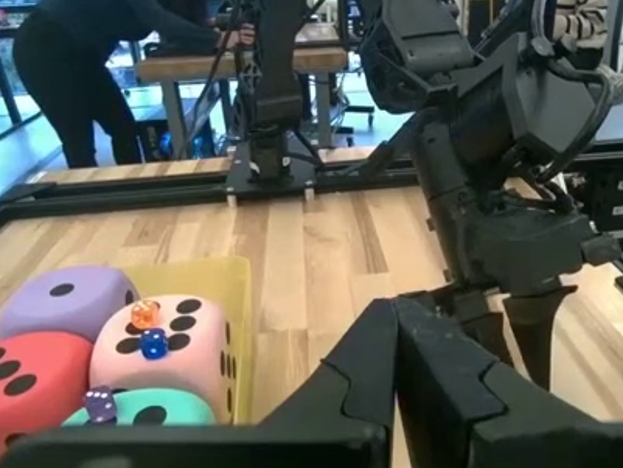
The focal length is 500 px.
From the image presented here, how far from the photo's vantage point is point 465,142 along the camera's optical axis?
312 mm

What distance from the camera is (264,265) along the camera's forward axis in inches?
21.96

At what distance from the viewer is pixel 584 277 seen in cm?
48.1

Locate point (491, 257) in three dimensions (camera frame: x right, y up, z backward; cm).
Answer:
(11.3, -1.5, -30.8)

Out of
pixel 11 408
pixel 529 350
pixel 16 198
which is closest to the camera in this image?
pixel 11 408

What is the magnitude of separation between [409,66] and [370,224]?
301 mm

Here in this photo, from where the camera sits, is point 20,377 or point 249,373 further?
point 249,373

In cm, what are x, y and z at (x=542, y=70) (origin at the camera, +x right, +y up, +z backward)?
(13.4, 9.4, -27.9)

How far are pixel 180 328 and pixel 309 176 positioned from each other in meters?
0.41

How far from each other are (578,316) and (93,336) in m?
0.40

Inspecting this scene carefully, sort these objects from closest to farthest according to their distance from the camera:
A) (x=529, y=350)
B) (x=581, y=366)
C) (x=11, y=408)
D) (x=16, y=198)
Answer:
(x=11, y=408) < (x=529, y=350) < (x=581, y=366) < (x=16, y=198)

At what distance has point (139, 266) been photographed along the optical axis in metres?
0.45

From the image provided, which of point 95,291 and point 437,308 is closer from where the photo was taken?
point 437,308

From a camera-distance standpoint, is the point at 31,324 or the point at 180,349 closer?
the point at 180,349

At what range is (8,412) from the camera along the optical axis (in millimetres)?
290

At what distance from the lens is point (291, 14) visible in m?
0.56

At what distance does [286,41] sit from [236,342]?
1.197 feet

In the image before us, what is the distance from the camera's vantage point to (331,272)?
1.748 feet

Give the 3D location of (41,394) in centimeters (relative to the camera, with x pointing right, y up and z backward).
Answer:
(-15.3, -9.1, -29.9)

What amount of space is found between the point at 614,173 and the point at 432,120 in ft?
1.67

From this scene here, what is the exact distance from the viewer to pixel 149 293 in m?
0.44

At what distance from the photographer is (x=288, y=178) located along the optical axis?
708 mm
